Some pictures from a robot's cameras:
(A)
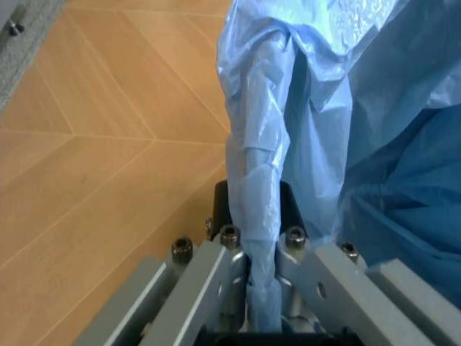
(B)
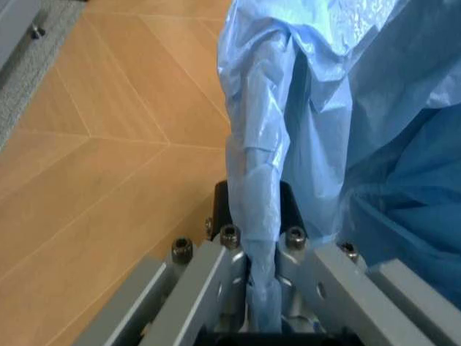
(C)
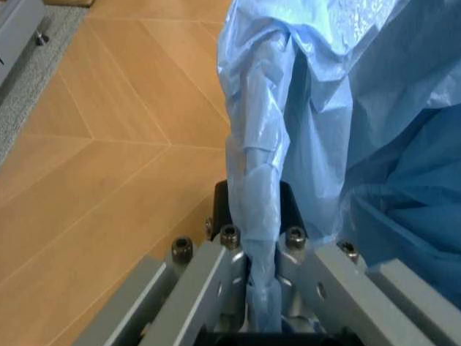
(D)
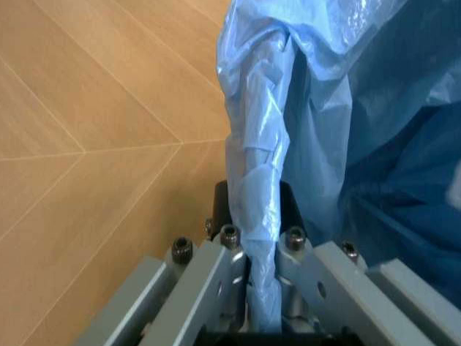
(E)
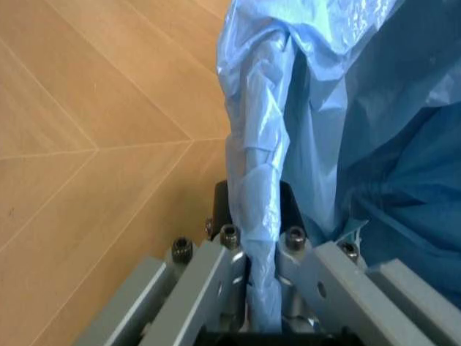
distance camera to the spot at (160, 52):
60.0cm
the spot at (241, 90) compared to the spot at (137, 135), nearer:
the spot at (241, 90)
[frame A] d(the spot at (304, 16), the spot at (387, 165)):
15.2cm
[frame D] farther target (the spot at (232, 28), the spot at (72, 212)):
the spot at (72, 212)
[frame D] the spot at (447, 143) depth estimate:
16.0cm
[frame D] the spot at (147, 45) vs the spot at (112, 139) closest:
the spot at (112, 139)
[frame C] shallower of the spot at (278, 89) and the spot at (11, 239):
the spot at (278, 89)
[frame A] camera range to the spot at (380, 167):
19.3cm
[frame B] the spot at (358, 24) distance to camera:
9.2cm
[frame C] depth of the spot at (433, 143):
16.5cm
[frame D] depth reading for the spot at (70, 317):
37.8cm
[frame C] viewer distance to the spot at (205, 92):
65.3cm
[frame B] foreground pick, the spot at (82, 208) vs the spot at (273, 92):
the spot at (273, 92)
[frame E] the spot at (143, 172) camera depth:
47.9cm
